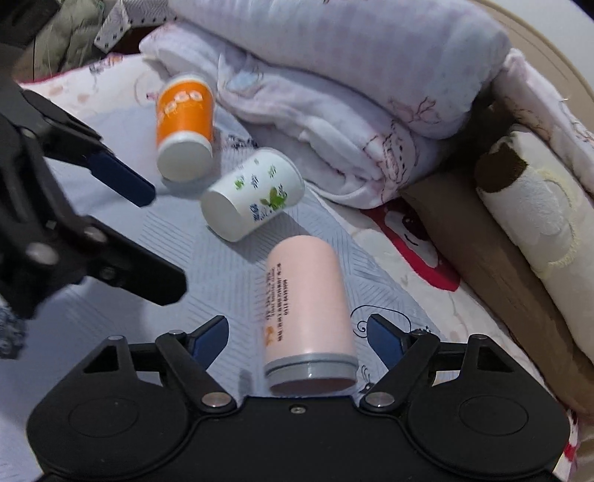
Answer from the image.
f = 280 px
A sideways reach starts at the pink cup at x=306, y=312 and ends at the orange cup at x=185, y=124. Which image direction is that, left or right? left
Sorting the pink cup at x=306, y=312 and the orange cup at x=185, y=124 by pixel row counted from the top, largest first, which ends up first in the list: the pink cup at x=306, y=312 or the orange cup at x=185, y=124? the pink cup
